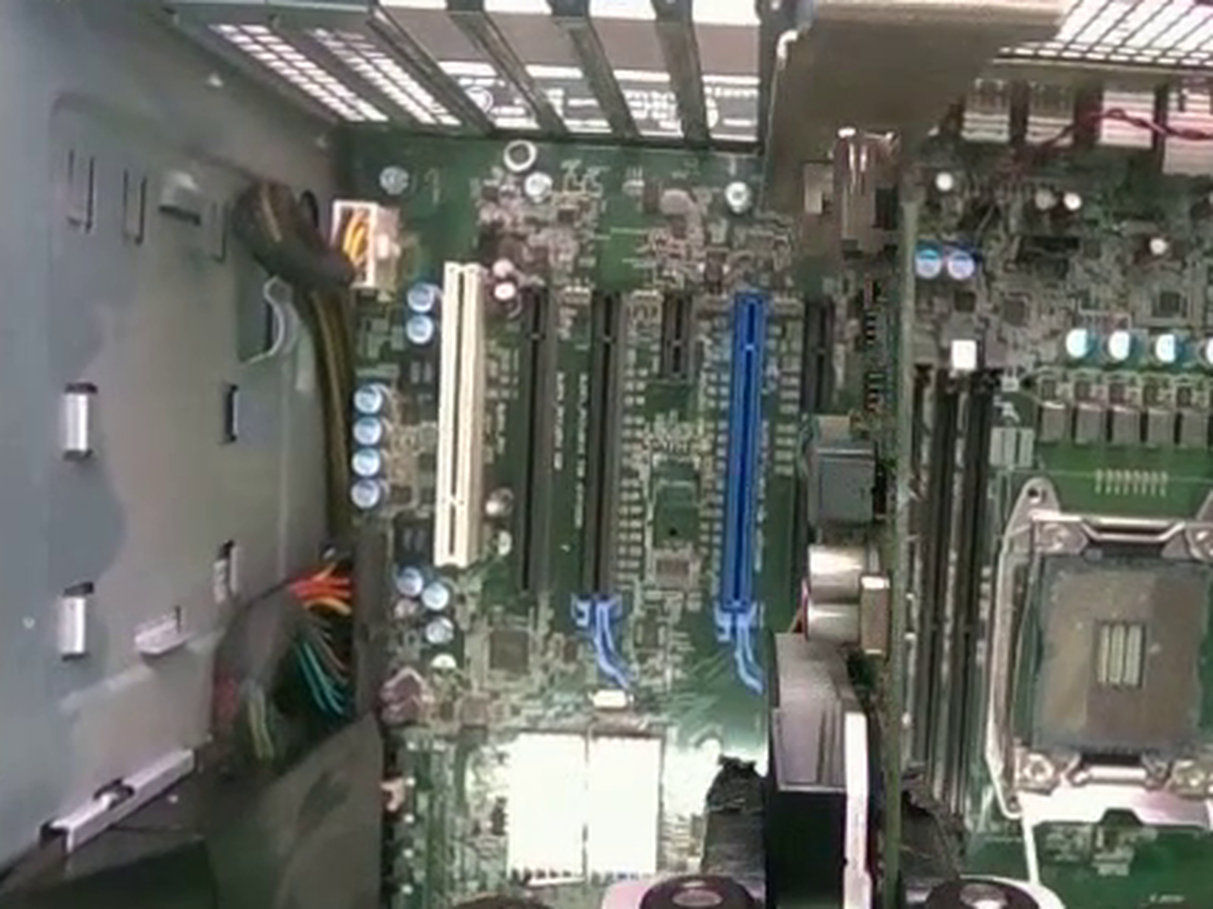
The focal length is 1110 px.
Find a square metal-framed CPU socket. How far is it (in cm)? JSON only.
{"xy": [1121, 614], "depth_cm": 33.0}
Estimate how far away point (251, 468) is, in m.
0.280
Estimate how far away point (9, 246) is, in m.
0.185
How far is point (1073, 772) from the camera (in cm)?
33.1
